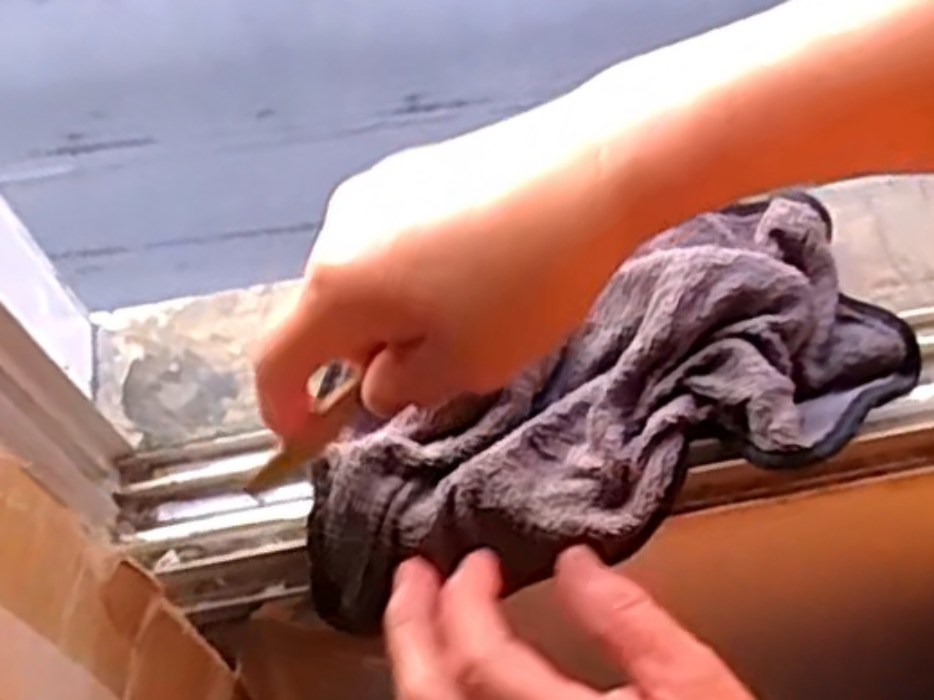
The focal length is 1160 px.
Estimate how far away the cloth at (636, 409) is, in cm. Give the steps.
Endpoints: (315, 614), (903, 320)
Actual size ~ 24.8 cm
Size in pixels = sqrt((903 - 315)**2 + (614 - 320)**2) = 657 px
Distance from the camera = focal length * actual size / size in pixels = 1160 * 24.8 / 657 = 43.8 cm
